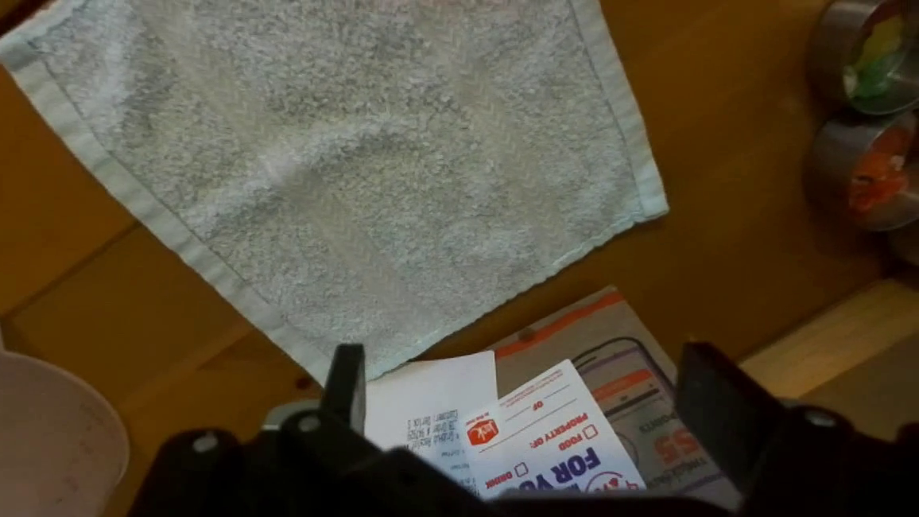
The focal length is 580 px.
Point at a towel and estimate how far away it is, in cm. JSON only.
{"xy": [378, 174], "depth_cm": 28.8}
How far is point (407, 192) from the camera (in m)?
0.29
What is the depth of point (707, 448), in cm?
14.5
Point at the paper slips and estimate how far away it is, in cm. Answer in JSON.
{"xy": [552, 438], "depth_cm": 27.1}
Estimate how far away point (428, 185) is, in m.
0.30
